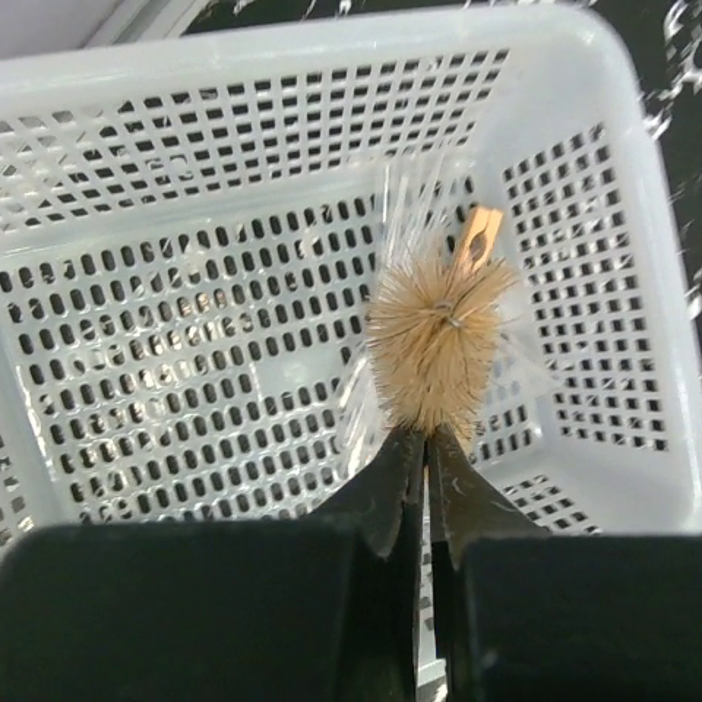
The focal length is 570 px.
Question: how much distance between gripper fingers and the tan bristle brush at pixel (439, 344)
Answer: I'd put it at 23 mm.

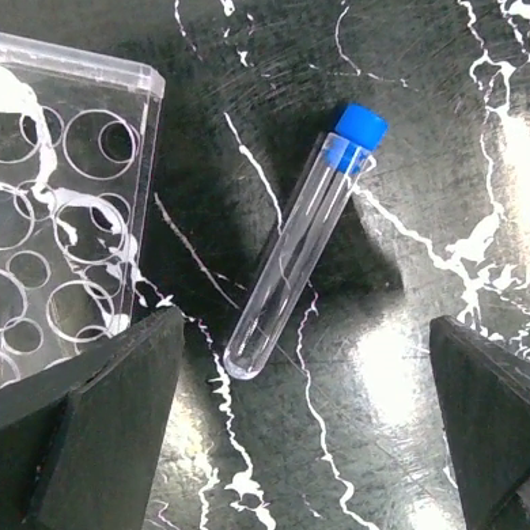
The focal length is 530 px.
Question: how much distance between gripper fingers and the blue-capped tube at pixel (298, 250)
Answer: I'd put it at 23 mm.

